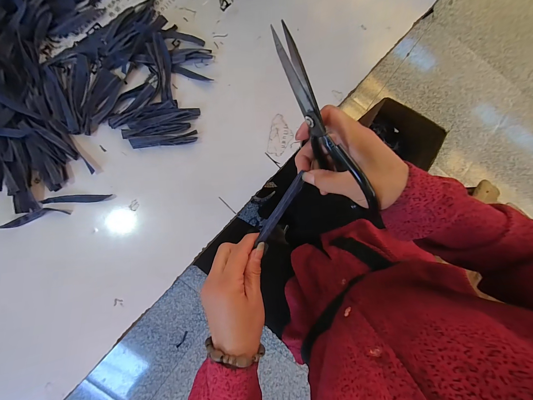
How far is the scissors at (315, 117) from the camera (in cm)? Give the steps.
Opposite edges: (271, 25), (369, 210)
Physical size parallel to the image plane ≈ 18.6 cm
Size in the image = sqrt((369 - 271)^2 + (210 - 25)^2) = 209 px
Focal length ≈ 230 px
Depth = focal length * physical size / size in the image = 230 * 18.6 / 209 = 20.5 cm
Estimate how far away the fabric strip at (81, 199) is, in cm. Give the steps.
Opposite edges: (42, 200), (111, 197)
Physical size parallel to the image plane ≈ 9.1 cm
Size in the image = sqrt((111 - 42)^2 + (200 - 197)^2) = 69 px
Depth = focal length * physical size / size in the image = 230 * 9.1 / 69 = 30.3 cm
